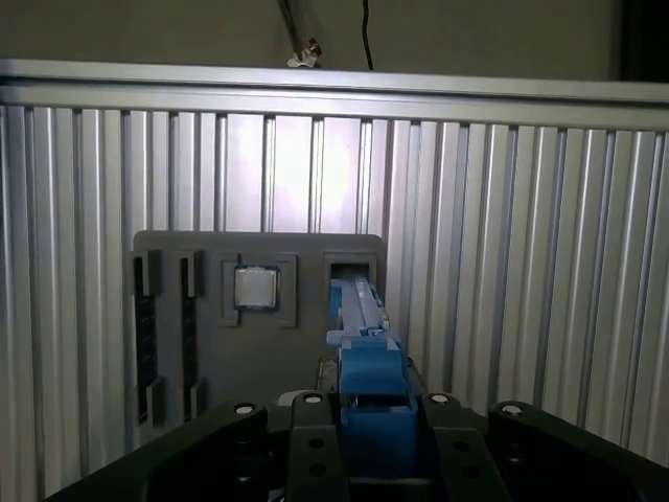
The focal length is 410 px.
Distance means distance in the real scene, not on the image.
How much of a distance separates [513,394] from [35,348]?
417 mm

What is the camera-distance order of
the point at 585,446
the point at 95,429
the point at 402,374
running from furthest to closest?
the point at 95,429, the point at 402,374, the point at 585,446

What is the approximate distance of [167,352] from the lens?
1.125 ft

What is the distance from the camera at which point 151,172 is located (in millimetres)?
339

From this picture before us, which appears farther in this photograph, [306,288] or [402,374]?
[306,288]

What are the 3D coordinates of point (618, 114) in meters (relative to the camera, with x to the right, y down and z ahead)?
(0.230, -0.115, 0.332)

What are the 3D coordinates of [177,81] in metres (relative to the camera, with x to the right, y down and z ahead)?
(-0.127, -0.140, 0.329)

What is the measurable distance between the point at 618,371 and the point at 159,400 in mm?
389

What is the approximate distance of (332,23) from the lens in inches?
40.43

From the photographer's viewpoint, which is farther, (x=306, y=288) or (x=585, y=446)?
(x=306, y=288)

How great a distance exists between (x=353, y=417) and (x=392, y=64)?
3.538 ft

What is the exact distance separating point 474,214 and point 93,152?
1.042ft

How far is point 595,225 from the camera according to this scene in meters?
0.340

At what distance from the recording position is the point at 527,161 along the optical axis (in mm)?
335

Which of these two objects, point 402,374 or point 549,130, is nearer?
point 402,374

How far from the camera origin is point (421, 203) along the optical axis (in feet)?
1.112

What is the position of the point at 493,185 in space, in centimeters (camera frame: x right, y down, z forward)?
(13.0, -5.8, 33.7)

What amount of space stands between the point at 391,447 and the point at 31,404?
37.9 cm

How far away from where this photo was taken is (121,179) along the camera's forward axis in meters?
0.339

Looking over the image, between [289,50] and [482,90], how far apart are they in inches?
32.47

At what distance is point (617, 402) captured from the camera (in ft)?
1.163

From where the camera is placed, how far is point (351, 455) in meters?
0.120

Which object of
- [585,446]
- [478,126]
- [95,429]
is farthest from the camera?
[95,429]
